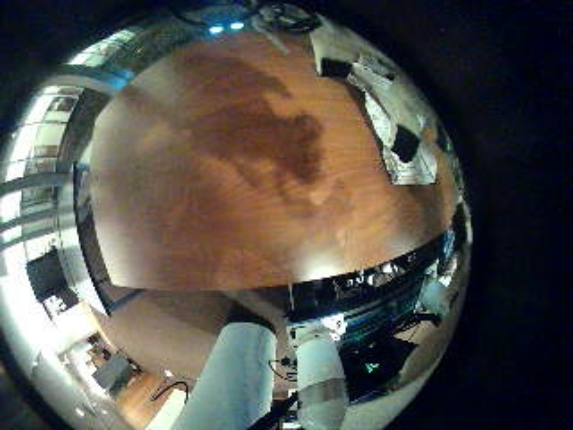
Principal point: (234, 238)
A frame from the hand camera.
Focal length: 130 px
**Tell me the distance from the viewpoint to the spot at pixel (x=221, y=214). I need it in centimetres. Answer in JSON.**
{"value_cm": 17.9}

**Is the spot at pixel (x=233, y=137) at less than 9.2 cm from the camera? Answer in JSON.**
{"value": false}

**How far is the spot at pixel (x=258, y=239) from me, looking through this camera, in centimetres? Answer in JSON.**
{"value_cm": 17.3}

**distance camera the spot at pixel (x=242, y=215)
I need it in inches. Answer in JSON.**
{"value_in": 6.8}

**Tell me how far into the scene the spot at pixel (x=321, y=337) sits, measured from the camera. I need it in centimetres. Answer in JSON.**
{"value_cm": 20.7}

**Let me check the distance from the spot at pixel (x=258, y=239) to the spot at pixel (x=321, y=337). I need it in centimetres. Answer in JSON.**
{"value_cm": 26.0}

